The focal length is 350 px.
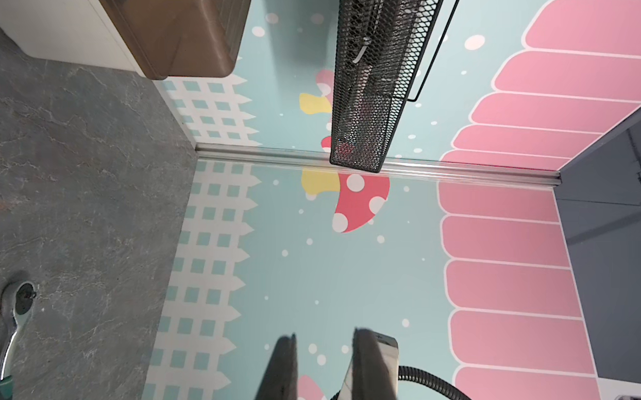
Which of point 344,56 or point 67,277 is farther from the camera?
point 67,277

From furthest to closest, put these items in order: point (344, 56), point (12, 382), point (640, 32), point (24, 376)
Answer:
point (640, 32) > point (24, 376) > point (12, 382) > point (344, 56)

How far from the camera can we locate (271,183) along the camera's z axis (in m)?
0.899

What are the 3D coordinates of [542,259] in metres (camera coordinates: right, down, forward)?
(0.537, 0.129, 0.856)

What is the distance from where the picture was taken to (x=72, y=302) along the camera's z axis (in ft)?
1.524

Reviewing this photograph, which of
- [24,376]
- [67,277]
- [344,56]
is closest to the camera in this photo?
[344,56]

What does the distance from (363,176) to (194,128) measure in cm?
44.2

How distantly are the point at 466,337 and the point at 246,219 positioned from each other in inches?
22.11

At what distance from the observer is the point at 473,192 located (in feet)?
2.979

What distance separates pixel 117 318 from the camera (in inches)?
22.79

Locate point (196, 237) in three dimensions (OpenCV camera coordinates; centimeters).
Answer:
(-29.9, 8.0, 84.6)

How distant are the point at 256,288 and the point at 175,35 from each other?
61.8 centimetres

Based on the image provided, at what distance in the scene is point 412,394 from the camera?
757mm

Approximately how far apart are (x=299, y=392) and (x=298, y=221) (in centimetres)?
33.9

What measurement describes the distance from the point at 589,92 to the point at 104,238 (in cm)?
87.0

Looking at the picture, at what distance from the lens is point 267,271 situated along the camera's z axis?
82.8 cm

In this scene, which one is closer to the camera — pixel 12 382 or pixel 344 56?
pixel 344 56

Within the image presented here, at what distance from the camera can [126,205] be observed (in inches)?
22.15

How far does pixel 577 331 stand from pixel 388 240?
0.448 meters

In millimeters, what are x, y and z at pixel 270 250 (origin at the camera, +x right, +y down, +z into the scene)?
(-120, 108, 843)

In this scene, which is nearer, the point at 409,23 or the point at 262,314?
the point at 409,23

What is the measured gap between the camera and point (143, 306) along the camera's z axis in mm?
664

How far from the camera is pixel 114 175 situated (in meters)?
0.520
